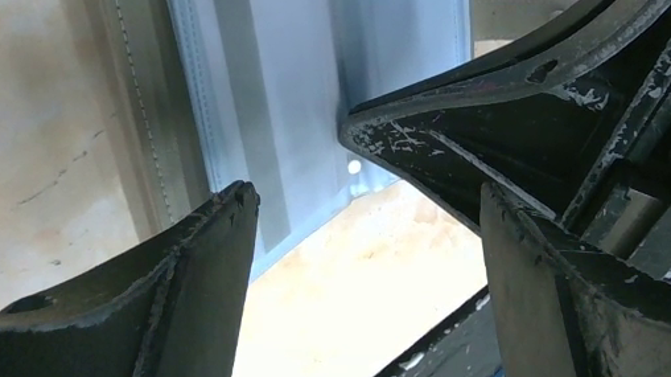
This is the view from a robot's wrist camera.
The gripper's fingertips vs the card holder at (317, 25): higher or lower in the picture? In the picture, the gripper's fingertips appear lower than the card holder at (317, 25).
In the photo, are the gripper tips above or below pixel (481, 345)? In the photo, the gripper tips are above pixel (481, 345).
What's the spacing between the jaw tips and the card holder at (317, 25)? The gap from the gripper tips to the card holder at (317, 25) is around 6.8 centimetres.
